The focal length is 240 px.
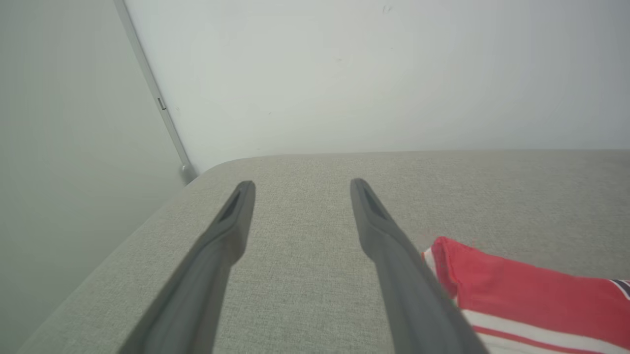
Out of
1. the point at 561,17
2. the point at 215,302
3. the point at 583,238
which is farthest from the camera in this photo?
the point at 561,17

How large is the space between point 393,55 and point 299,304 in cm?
54.3

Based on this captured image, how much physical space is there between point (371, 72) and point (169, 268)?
1.811ft

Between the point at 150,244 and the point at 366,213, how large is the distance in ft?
1.160

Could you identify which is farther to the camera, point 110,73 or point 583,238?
point 110,73

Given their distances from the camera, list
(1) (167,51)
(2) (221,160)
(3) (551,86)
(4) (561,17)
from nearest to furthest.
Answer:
(4) (561,17)
(3) (551,86)
(1) (167,51)
(2) (221,160)

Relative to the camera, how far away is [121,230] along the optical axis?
0.649 metres

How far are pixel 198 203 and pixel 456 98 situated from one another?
0.593 m

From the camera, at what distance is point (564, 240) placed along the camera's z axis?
0.231m

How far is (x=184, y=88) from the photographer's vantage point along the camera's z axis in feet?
2.356

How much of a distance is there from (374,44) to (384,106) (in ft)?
0.475

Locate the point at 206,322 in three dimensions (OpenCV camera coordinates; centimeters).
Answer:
(-2.8, 4.0, 6.1)

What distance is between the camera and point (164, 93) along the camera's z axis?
74.4 centimetres

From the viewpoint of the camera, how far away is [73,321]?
23.4 centimetres

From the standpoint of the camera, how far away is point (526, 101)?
1.733 ft

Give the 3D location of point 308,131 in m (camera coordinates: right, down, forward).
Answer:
(-0.019, -0.111, 0.695)

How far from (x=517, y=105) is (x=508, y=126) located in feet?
0.165

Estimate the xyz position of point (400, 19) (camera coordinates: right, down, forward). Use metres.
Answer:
(0.184, -0.324, 0.510)

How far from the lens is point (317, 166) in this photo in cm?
44.9

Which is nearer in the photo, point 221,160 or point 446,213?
point 446,213

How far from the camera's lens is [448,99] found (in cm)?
56.4

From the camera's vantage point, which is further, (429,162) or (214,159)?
(214,159)

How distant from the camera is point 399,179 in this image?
0.370 metres
